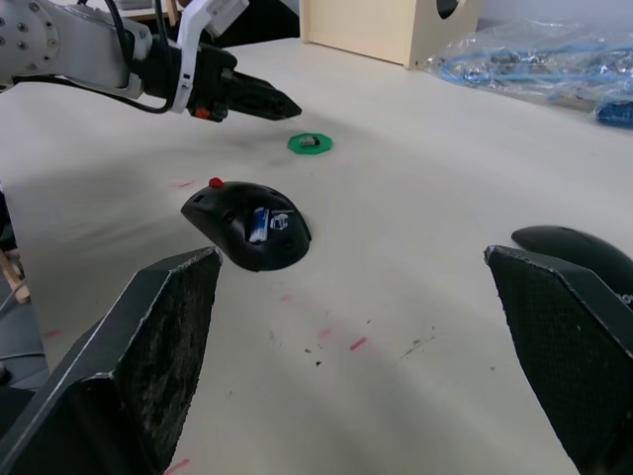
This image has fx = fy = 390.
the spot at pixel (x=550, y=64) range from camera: 0.544 m
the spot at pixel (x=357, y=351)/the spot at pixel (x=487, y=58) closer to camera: the spot at pixel (x=357, y=351)
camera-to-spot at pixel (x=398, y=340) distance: 0.205 m
